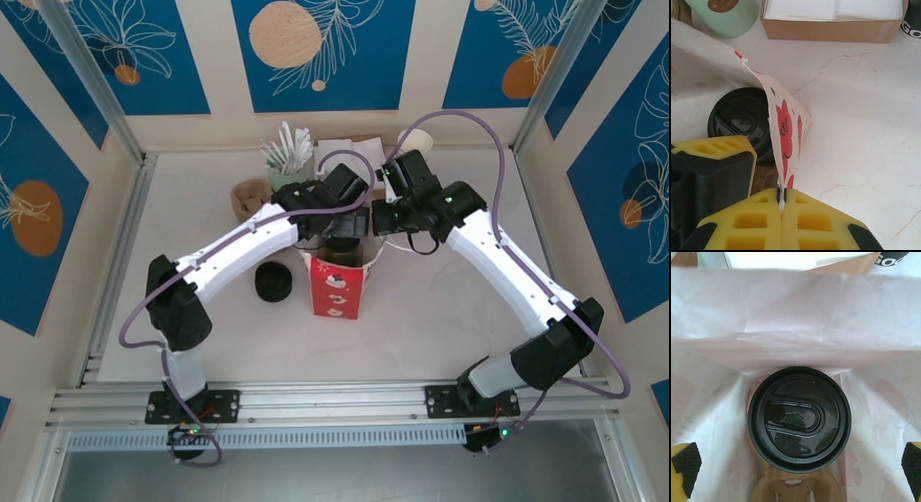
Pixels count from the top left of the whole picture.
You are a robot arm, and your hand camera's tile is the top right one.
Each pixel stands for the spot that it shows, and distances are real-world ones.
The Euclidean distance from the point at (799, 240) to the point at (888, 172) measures 0.300 meters.
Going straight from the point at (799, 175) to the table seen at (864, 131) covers 0.123 meters.
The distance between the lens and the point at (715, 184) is 0.074 meters.
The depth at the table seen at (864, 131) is 0.333 meters.
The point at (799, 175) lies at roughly 0.332 meters from the camera.
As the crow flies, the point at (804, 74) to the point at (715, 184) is 0.307 meters.
